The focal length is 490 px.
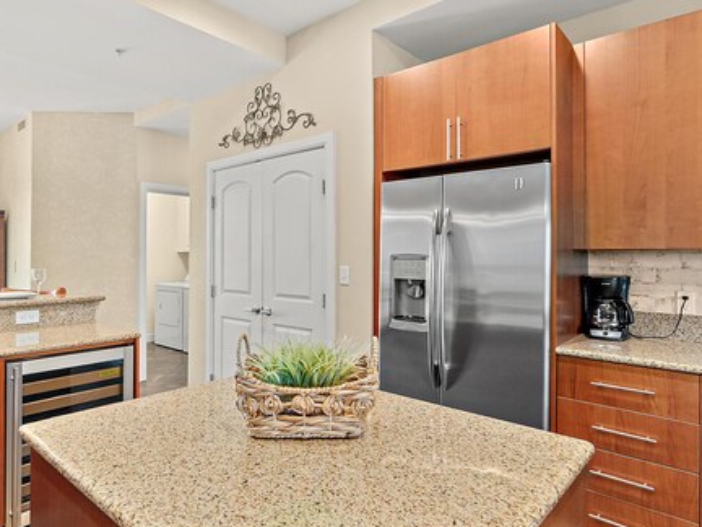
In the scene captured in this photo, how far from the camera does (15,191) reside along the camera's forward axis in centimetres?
509

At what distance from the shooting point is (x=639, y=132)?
2391mm

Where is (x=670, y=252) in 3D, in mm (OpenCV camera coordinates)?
(1593, -52, 2606)

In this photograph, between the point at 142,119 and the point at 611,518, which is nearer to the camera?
the point at 611,518

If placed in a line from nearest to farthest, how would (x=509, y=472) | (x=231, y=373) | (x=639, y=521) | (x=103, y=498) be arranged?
1. (x=103, y=498)
2. (x=509, y=472)
3. (x=639, y=521)
4. (x=231, y=373)

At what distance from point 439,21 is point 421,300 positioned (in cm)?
159

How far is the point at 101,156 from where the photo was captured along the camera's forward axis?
4946 millimetres

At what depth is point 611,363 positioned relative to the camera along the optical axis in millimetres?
2145

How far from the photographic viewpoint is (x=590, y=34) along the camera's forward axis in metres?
2.85

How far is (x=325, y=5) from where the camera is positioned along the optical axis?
299cm

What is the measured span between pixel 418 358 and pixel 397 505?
70.4 inches

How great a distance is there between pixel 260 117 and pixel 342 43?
32.2 inches

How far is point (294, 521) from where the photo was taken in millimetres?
733

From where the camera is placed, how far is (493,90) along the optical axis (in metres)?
2.42

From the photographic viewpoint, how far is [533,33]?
231cm

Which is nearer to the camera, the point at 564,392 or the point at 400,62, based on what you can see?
the point at 564,392

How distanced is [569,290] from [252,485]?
198 centimetres

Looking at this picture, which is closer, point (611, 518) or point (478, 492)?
point (478, 492)

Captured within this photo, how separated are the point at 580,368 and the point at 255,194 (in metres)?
2.35

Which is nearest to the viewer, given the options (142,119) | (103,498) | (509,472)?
(103,498)

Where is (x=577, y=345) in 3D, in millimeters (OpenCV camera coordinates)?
(1009, 369, 2295)

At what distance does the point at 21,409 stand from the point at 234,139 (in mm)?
2349

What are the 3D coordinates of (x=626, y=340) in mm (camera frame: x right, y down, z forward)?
(1324, 375, 2491)
